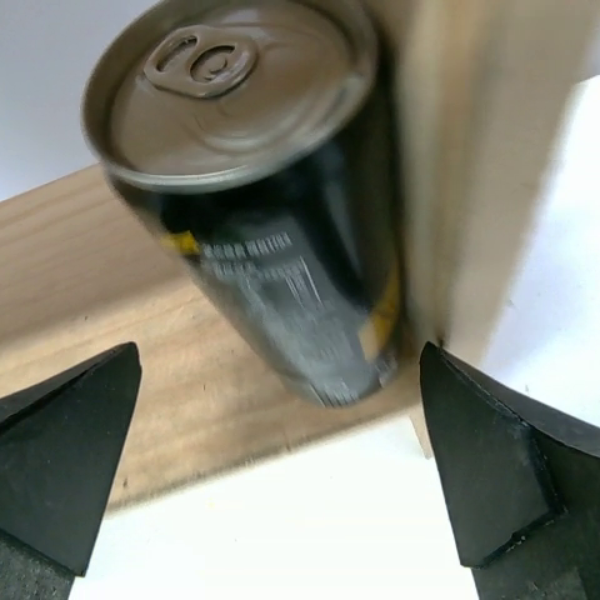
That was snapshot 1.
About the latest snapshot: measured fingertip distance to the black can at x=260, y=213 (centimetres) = 7.4
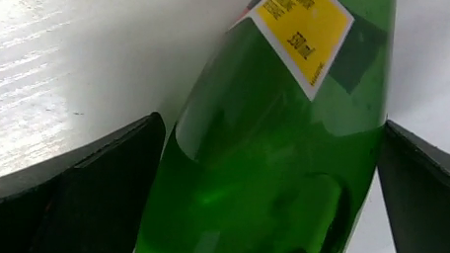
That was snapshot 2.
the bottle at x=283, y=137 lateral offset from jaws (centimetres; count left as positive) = -0.7
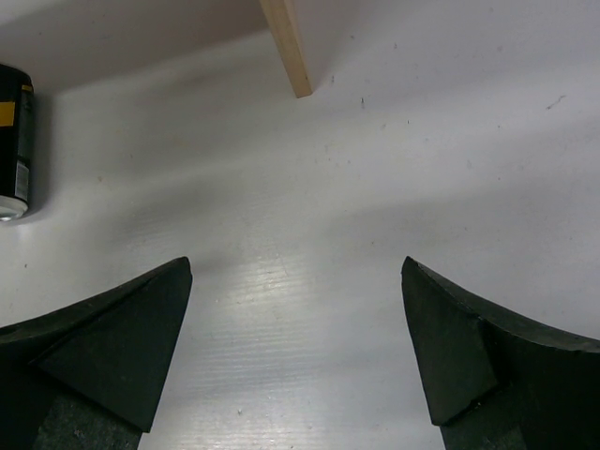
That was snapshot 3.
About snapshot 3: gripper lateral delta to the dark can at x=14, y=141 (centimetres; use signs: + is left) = 26.9
